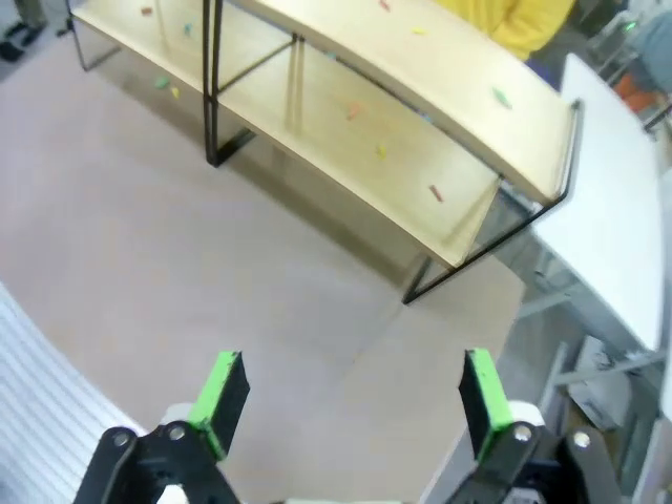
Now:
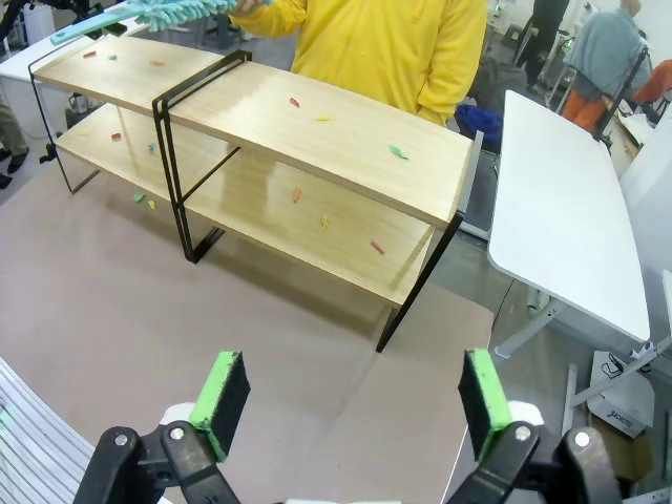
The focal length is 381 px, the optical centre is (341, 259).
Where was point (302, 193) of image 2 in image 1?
[360, 111]
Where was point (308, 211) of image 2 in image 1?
[362, 133]
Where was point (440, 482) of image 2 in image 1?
[444, 459]
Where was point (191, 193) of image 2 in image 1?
[228, 87]
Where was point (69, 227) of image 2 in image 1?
[77, 107]
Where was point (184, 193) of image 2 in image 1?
[220, 86]
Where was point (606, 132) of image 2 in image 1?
[654, 128]
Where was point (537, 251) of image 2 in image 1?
[576, 230]
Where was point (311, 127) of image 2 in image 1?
[402, 40]
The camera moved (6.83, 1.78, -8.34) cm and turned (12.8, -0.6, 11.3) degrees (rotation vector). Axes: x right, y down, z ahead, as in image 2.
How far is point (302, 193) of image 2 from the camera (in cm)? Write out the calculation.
Same point in image 1: (360, 111)
Lens distortion: too large to triangulate
Estimated depth ~ 67.9 cm
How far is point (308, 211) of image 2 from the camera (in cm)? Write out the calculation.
Same point in image 1: (362, 133)
Lens distortion: small
With the camera's turn undone = (362, 133) rotated by (-12.8, 0.6, -11.3) degrees = (349, 220)
Shift in x = 349 - 308 = 41 px
Pixels from centre = 349 - 341 = 8 px
Depth = (focal length * move right - pixels from centre * move ahead) / shift = (381 * 6.83 - 8 * (-8.34)) / 41 = (2602.23 - (-66.72)) / 41 = 2668.95 / 41 = 65.1 cm
